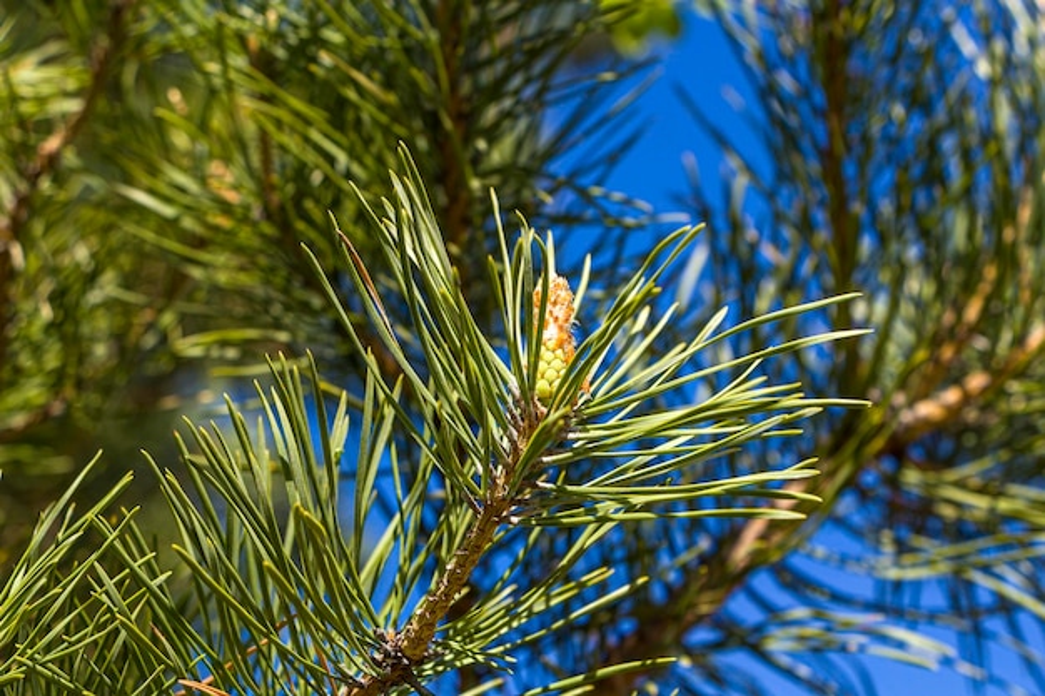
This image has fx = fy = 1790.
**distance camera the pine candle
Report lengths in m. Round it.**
It's about 0.32m away.

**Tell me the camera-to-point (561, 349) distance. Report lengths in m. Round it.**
Around 0.32m.

